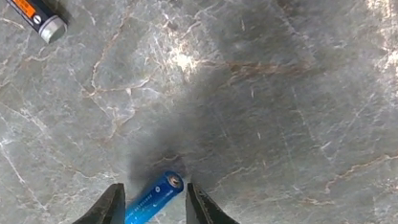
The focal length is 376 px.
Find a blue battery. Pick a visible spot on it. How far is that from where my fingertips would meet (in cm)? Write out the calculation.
Where the fingertips would meet: at (154, 193), depth ≈ 14.9 cm
Blue battery: at (152, 201), depth ≈ 15.4 cm
Ahead = object depth - fingertip depth = 15.4 - 14.9 = 0.5 cm
Right of the fingertips ≈ -0.1 cm
Down from the fingertips ≈ 0.4 cm
Straight-line distance = √(ahead² + right² + down²) = √(0.5² + (-0.1)² + 0.4²) = 0.6 cm
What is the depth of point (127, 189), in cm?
16.2
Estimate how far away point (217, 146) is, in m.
0.14
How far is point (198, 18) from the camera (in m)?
0.12
